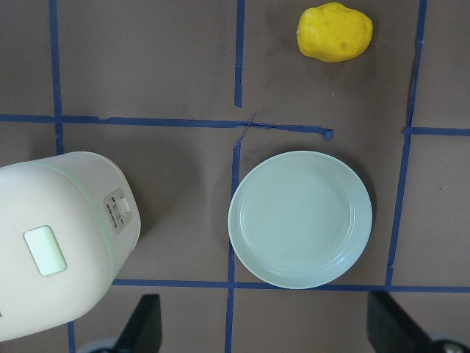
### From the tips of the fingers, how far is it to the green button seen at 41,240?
approx. 236 mm

